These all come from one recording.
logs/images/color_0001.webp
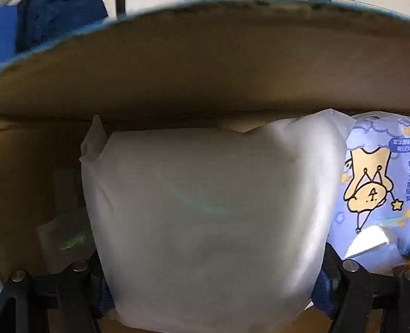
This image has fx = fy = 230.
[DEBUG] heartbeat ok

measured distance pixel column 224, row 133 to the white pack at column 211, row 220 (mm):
30
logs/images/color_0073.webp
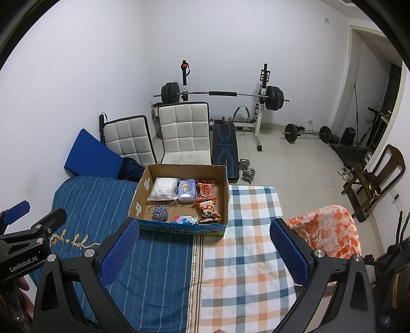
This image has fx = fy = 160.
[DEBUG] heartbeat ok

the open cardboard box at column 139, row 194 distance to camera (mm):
566
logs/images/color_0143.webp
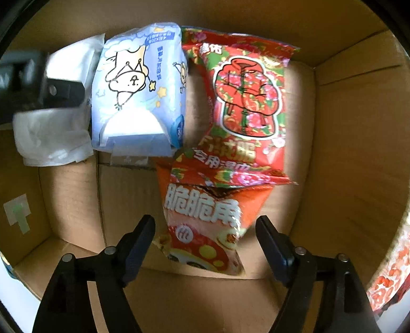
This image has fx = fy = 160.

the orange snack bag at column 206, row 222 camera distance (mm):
103
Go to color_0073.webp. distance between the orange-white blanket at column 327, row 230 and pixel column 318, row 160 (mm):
1824
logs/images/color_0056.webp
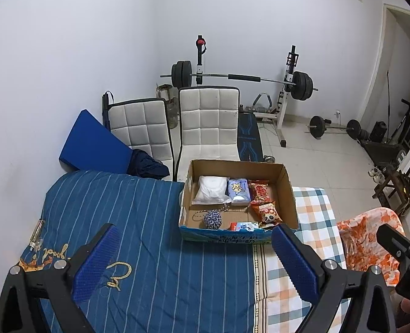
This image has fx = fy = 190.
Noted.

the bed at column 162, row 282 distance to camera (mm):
440
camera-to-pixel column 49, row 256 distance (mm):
422
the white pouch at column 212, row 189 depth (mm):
601
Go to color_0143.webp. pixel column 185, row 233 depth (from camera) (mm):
107
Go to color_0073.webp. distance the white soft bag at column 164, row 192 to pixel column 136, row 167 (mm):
637
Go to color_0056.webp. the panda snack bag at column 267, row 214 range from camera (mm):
542
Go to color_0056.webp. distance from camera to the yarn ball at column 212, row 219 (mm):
531
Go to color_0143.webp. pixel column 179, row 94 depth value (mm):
98
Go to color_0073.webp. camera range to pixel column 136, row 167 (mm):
1113
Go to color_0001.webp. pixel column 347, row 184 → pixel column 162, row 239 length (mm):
92
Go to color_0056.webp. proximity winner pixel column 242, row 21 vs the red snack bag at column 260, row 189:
red snack bag at column 260, row 189
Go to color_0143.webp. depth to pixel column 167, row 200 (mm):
108
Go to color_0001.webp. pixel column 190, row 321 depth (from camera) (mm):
75
